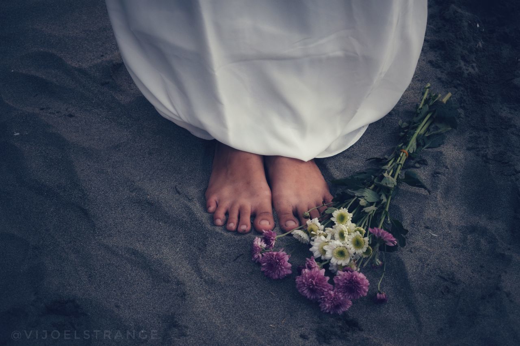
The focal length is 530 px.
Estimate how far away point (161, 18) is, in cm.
76.7
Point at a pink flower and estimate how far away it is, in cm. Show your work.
Location: (351, 284)
Endpoints: (334, 278), (367, 289)
Span in pixels = √((367 − 334)² + (289 − 278)²) = 35 px
Real span ≈ 4.9 cm
Depth = focal length × real span / span in pixels = 530 × 4.9 / 35 = 74.2 cm
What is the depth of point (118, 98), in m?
1.035
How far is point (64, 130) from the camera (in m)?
0.958
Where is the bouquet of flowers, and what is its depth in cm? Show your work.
Location: (360, 218)
Endpoints: (300, 292), (450, 94)
Span in pixels = √((450 − 300)² + (292 − 94)²) = 248 px
Real span ≈ 37.1 cm
Depth = focal length × real span / span in pixels = 530 × 37.1 / 248 = 79.3 cm
